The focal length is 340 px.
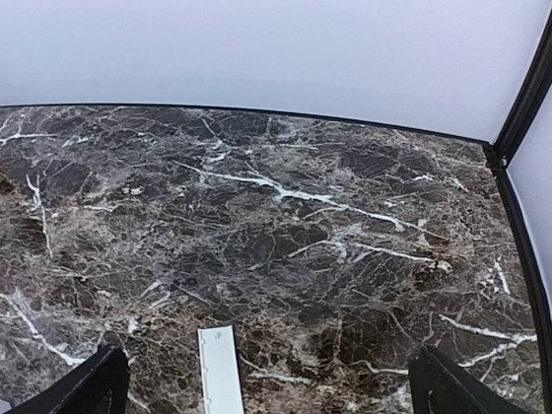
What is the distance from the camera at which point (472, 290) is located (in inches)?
11.54

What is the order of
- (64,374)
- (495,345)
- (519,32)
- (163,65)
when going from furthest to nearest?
(163,65) → (519,32) → (495,345) → (64,374)

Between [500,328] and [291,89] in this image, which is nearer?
[500,328]

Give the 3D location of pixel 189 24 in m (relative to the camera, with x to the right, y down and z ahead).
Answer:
(-0.117, -0.248, 0.403)

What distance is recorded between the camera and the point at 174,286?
0.298 metres

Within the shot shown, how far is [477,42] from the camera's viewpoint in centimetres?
35.9

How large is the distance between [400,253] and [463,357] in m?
0.121

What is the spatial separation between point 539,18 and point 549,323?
0.387 metres

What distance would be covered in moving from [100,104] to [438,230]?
0.537 m

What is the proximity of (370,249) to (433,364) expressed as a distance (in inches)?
9.79

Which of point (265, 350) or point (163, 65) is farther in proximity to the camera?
point (163, 65)

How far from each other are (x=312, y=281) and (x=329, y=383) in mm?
96

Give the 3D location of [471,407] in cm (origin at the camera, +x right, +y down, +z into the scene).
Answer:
(4.6, 4.7, 6.0)

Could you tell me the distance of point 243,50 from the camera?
42.8 cm

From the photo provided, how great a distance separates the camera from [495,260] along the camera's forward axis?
12.34 inches

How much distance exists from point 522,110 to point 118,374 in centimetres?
54.7

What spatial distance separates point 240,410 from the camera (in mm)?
227

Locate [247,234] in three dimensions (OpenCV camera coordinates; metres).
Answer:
(-0.028, 0.027, 0.337)

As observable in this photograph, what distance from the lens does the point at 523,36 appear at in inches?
13.09

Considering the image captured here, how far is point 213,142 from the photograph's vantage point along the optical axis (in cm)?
42.8

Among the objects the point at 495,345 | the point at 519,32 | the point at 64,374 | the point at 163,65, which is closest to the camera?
the point at 64,374

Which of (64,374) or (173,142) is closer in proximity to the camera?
(64,374)

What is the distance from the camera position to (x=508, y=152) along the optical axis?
0.452 metres
